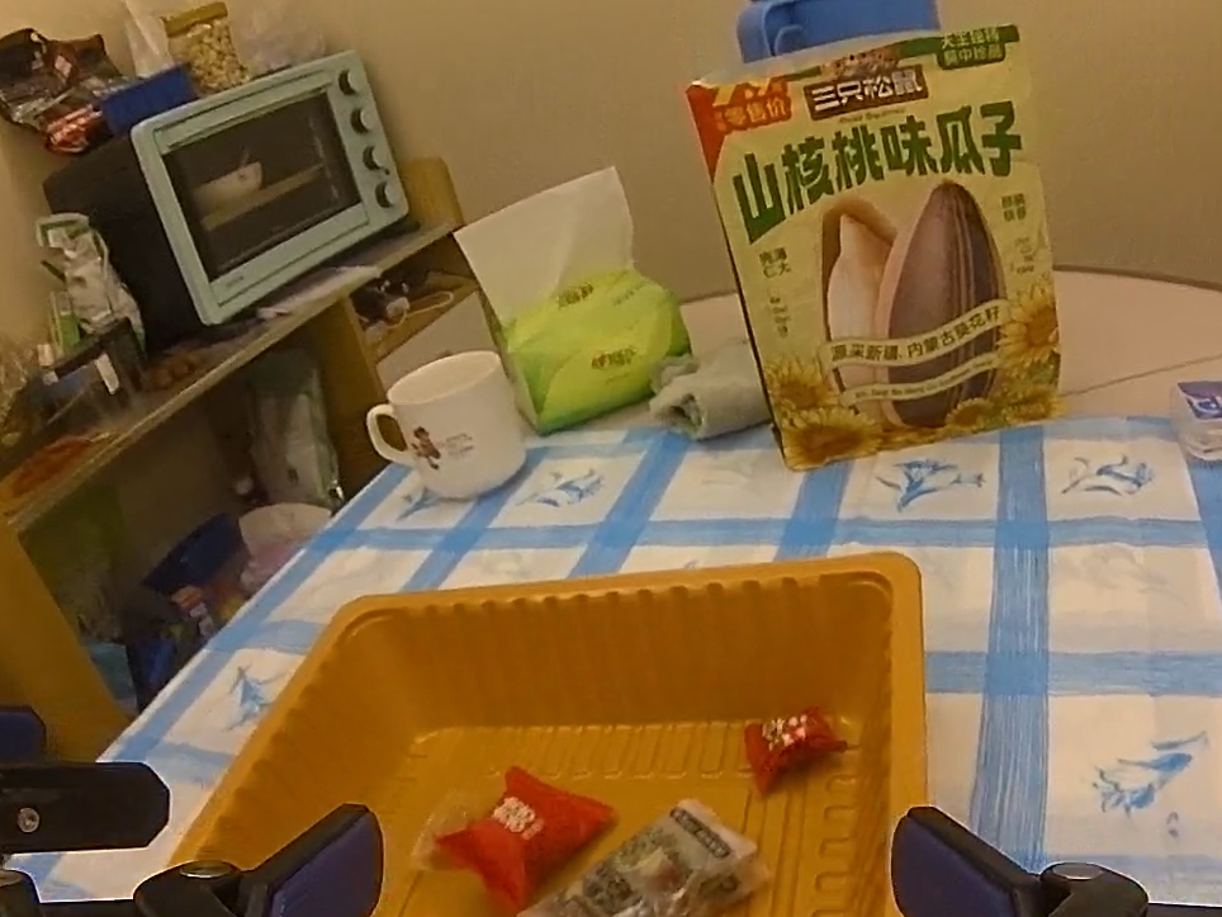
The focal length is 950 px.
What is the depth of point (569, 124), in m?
1.264
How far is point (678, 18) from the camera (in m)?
1.107
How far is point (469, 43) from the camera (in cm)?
122.7
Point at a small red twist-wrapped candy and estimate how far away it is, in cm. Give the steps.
Position in the image: (799, 737)
Opposite edges: (749, 762), (828, 719)
Apparent size = sqrt((828 - 749)^2 + (762 - 719)^2) = 90 px
True size: about 3.6 cm
Depth = focal length * true size / apparent size = 950 * 3.6 / 90 = 38.0 cm
